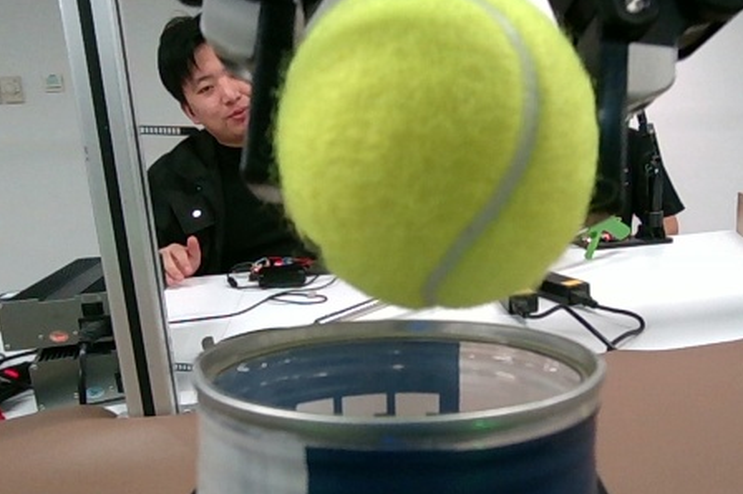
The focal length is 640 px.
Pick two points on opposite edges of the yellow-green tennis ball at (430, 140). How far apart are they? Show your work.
Actual size ≈ 5.8 cm
Edge pixels: (277, 140), (596, 140)
Size in pixels = 596 − 277 = 319 px
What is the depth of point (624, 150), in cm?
16.1
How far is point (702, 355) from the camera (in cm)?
71.9
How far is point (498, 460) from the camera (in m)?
0.090
